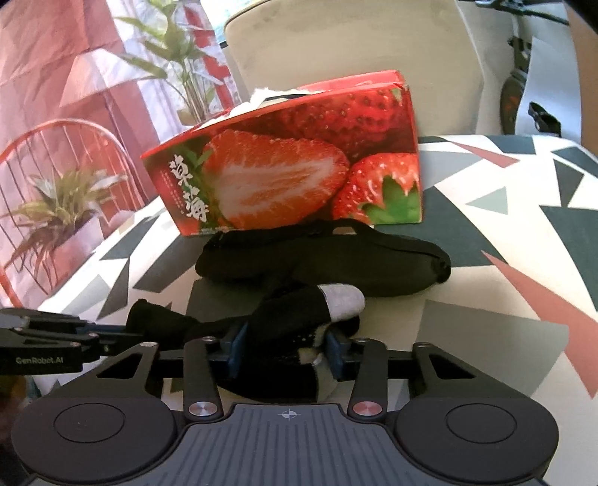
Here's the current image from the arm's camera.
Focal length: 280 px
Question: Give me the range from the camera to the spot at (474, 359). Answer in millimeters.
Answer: 124 millimeters

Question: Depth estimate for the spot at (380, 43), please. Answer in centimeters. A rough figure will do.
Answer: 31 centimeters

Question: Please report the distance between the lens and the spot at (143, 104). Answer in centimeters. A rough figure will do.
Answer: 56 centimeters

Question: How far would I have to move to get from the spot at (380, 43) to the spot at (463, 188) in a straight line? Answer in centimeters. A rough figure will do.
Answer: 26 centimeters

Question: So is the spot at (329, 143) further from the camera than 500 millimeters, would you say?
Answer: no

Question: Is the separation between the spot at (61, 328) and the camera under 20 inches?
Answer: yes

